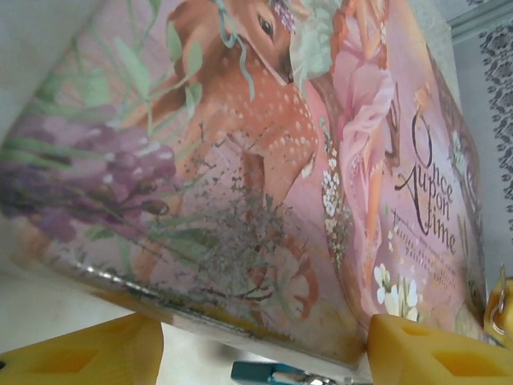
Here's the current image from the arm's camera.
Given the gripper's current pointing direction, how far ahead of the fingertips is the padlock at (x=266, y=376) in m? A rough figure will do. Answer: 0.02 m forward.
Point the gripper at the padlock at (x=266, y=376): going by the camera picture, up or down? Answer: Down from the camera's view.
